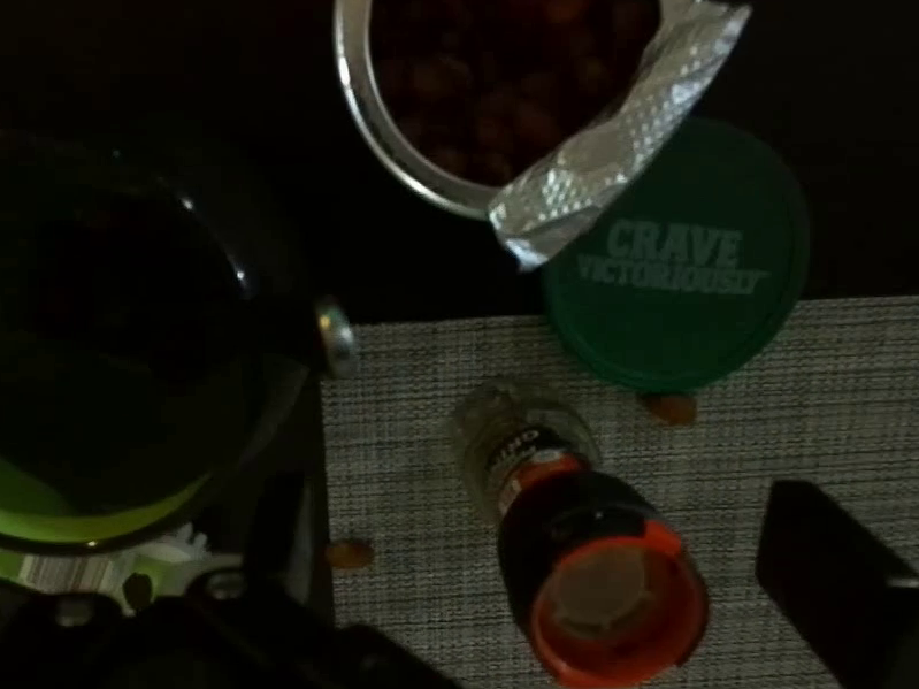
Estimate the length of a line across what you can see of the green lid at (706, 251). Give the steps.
Actual span ≈ 8.5 cm
Edges: (592, 369), (787, 169)
Span in the image = √((787 - 592)² + (369 - 169)²) = 279 px
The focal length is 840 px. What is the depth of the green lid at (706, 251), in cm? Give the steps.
Distance from the camera = focal length · actual span / span in the image = 840 · 8.5 / 279 = 25.6 cm
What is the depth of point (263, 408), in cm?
18.6
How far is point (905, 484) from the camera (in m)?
0.30
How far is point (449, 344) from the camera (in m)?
0.28
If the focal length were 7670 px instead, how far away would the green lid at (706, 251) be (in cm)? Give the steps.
Distance from the camera = focal length · actual span / span in the image = 7670 · 8.5 / 279 = 233.7 cm
